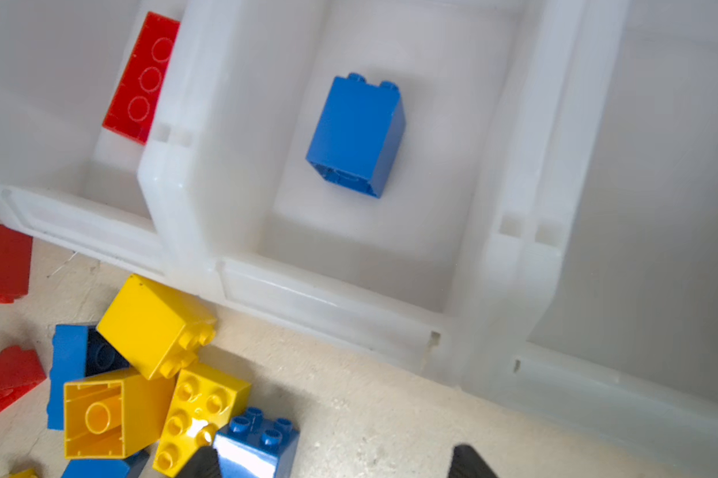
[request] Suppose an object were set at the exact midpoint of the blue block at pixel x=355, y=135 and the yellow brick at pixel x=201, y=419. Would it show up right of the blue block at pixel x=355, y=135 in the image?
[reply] no
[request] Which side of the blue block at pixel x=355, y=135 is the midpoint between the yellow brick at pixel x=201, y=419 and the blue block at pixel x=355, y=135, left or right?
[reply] left
